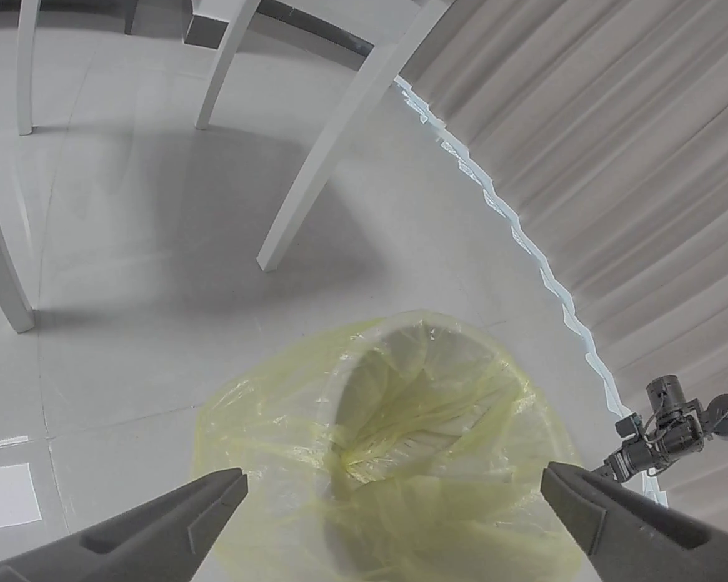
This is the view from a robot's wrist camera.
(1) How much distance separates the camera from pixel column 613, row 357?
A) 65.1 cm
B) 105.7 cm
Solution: B
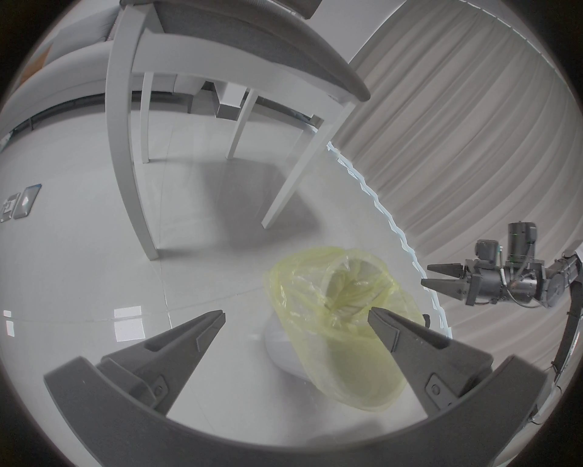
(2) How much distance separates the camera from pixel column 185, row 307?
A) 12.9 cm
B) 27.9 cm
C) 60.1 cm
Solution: B
